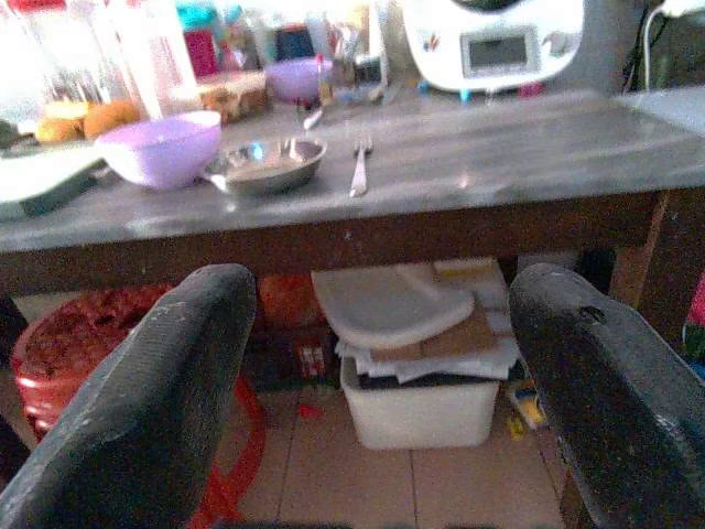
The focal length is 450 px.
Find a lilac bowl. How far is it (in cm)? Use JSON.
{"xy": [162, 153], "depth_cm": 46.6}
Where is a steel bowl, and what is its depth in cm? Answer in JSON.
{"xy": [270, 160], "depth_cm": 52.1}
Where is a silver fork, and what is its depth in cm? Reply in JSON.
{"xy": [364, 148], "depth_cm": 55.4}
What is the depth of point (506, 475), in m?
0.898
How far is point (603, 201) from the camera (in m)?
0.427
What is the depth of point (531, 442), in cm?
95.2
